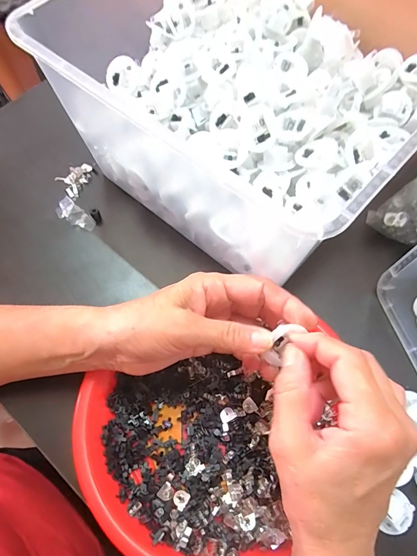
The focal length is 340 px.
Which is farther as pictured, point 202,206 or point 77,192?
point 77,192

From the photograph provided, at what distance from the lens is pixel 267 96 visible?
0.33 metres

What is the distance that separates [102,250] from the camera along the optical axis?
0.36m

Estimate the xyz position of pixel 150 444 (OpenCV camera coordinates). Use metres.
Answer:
(-0.049, 0.141, 0.265)

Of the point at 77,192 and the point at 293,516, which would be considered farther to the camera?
the point at 77,192

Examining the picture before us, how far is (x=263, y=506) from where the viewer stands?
0.23m

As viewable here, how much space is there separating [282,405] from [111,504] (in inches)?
6.06

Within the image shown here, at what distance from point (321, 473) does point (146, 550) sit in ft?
0.48

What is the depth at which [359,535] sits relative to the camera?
0.535 ft

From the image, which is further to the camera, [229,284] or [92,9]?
[92,9]

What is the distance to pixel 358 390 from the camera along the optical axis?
0.17 m

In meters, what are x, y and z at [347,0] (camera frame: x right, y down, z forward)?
(0.138, -0.267, 0.400)

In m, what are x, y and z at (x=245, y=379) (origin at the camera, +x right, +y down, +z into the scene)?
(0.031, 0.089, 0.280)

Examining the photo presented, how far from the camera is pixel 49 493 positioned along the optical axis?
34.9 cm

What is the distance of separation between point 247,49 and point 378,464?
1.181 ft

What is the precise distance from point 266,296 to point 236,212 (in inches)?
3.83

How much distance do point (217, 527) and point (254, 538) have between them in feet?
0.09

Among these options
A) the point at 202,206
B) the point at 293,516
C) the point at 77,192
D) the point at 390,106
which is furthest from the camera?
the point at 77,192

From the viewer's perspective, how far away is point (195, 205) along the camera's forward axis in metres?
0.32

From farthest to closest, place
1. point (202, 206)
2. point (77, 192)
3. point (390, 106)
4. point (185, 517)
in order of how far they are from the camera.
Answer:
point (77, 192), point (390, 106), point (202, 206), point (185, 517)

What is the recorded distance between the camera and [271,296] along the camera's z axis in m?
0.24

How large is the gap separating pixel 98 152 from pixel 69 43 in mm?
100

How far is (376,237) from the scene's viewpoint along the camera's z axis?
1.266 feet
